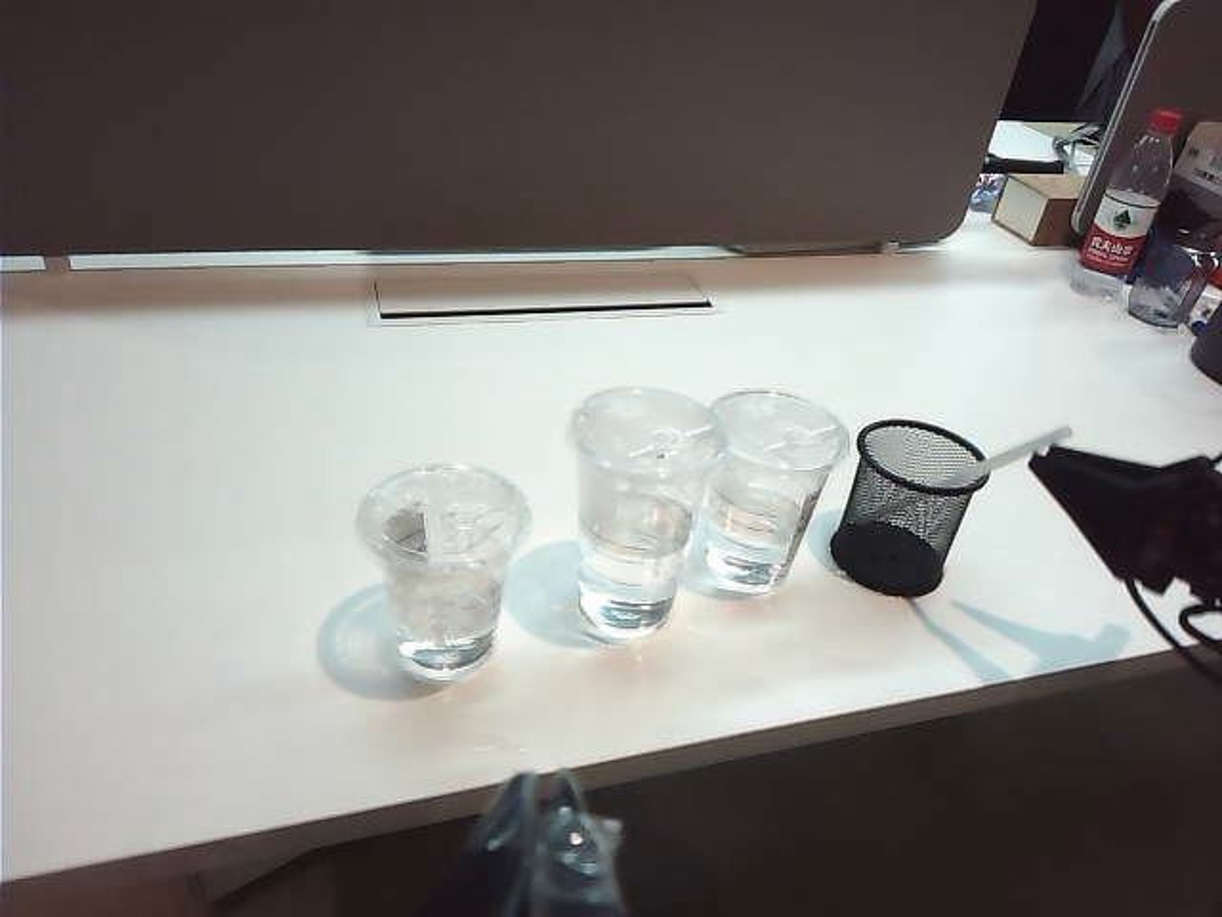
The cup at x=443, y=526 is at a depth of 51 cm.
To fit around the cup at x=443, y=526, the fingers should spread 8 cm.
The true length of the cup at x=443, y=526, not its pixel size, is 12 cm.
